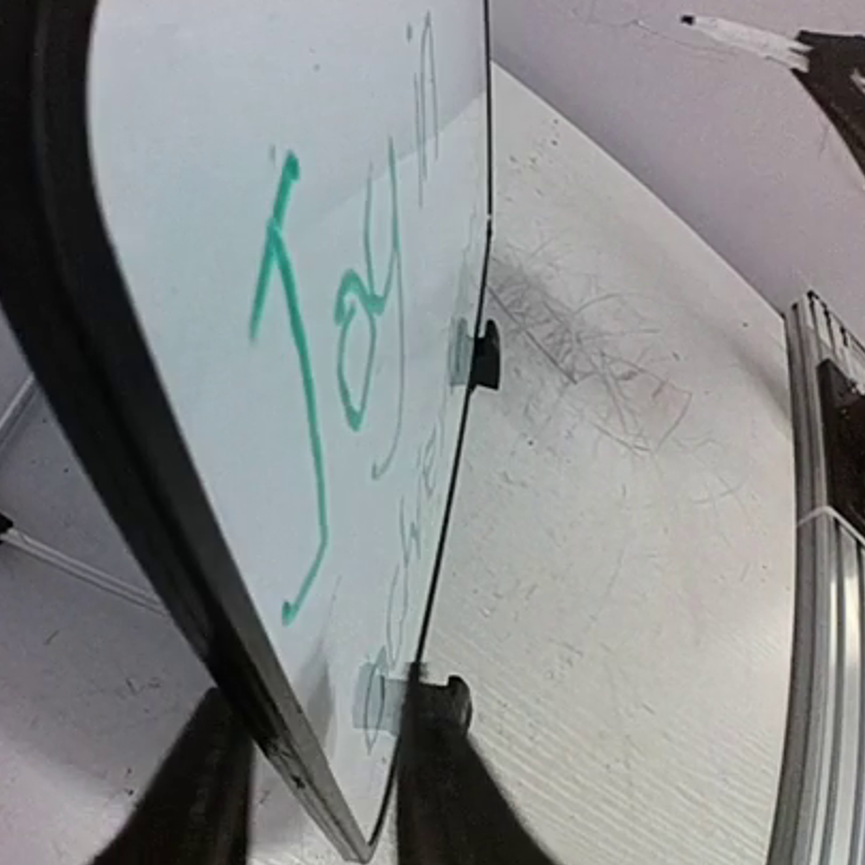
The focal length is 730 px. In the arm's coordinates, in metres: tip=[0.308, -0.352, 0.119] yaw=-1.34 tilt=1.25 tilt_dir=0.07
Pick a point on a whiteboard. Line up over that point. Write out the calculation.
Whiteboard: pixel (287, 99)
Where the gripper would land: (331, 710)
Error right in the image ~ -0.036 m
Error up in the image ~ 0.040 m
Image right, in the arm's axes = (cos(yaw), sin(yaw)) = (cos(-1.34), sin(-1.34)) = (0.229, -0.973)
Image up, in the arm's axes = (-sin(yaw), cos(yaw)) = (0.973, 0.229)
Move = error right * image right + error up * image up = -0.036 * (0.229, -0.973) + 0.040 * (0.973, 0.229) = (0.031, 0.044) m
Goal = tip + move = (0.308, -0.352) + (0.031, 0.044) = (0.339, -0.308) m
Distance to move = sqrt(0.031**2 + 0.044**2) = 0.054 m
Already lined up (within 0.02 m)? 0.054 >= 0.02, so no
